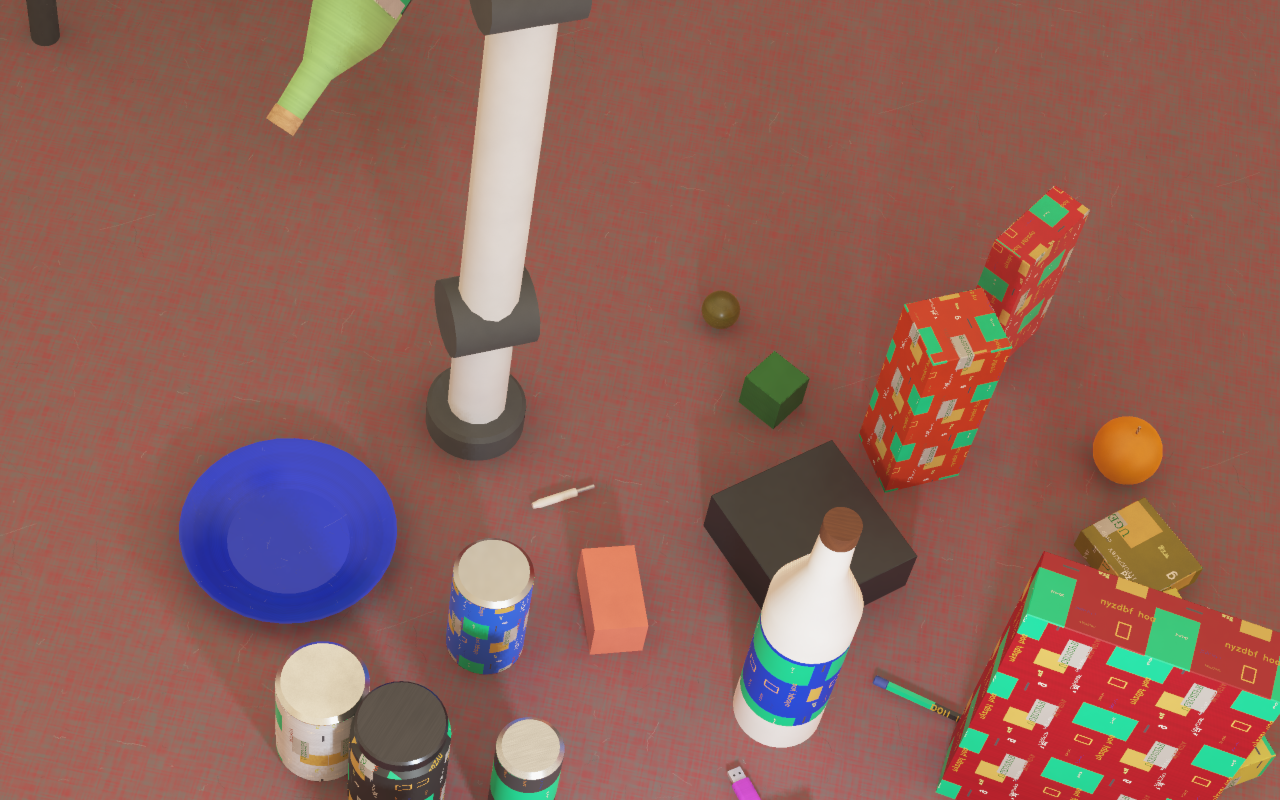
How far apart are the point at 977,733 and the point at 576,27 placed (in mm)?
904

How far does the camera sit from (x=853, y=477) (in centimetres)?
213.6

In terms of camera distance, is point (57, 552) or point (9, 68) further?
point (9, 68)

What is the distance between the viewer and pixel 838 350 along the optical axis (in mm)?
2279

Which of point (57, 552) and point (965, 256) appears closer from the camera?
point (57, 552)

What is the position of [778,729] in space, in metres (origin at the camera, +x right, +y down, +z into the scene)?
(0.115, 0.274, 2.011)

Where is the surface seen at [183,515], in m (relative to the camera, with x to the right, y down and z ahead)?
(-0.390, 0.099, 2.068)

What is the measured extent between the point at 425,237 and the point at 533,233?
0.339 ft

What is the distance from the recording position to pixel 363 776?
6.167 feet

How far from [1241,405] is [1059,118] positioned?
372 mm

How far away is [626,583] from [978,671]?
1.044 ft

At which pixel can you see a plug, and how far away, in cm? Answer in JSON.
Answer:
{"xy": [560, 496], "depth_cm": 214.3}

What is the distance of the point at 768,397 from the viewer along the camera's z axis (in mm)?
2192

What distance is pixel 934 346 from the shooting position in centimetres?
203.7

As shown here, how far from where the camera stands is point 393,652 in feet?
6.71

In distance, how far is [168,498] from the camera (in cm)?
210.3

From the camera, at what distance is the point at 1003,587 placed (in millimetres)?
2153

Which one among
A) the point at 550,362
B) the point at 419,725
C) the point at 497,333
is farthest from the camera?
the point at 550,362

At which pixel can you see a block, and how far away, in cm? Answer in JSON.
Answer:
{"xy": [612, 599], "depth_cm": 204.9}
